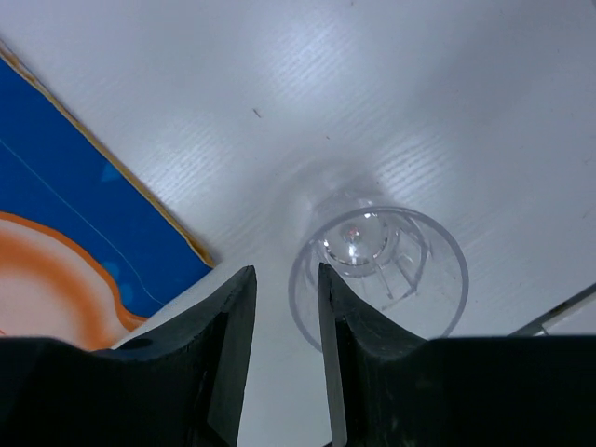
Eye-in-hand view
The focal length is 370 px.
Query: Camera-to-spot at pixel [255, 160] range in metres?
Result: 0.247
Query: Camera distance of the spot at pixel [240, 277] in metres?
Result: 0.129
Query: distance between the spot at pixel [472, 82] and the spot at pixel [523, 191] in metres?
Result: 0.083
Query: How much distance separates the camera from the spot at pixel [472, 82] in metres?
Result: 0.233
